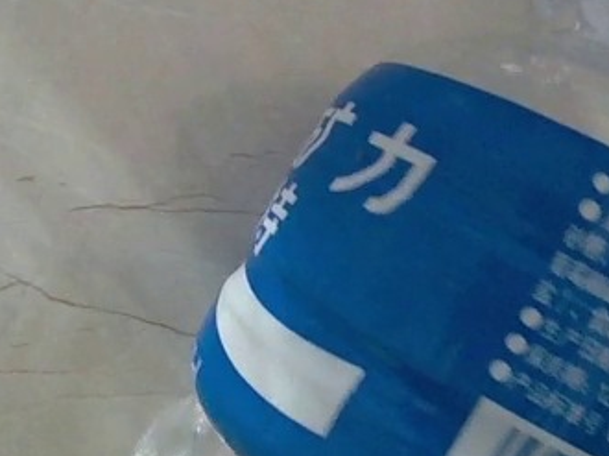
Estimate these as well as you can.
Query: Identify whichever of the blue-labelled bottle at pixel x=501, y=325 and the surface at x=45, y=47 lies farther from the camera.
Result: the surface at x=45, y=47
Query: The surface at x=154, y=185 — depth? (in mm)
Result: 124 millimeters
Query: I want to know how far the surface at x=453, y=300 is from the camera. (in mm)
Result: 72 millimeters
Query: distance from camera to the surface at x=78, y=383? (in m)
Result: 0.127 meters
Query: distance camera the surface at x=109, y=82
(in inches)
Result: 4.8 inches
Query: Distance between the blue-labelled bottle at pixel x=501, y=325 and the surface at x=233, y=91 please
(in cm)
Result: 6.9 centimeters
